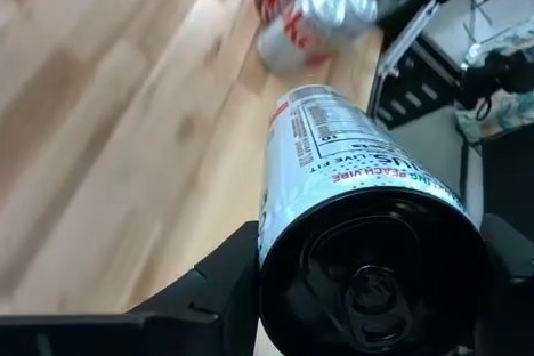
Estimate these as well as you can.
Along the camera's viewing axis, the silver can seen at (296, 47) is 48 cm out.
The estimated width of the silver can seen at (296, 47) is 13 cm.
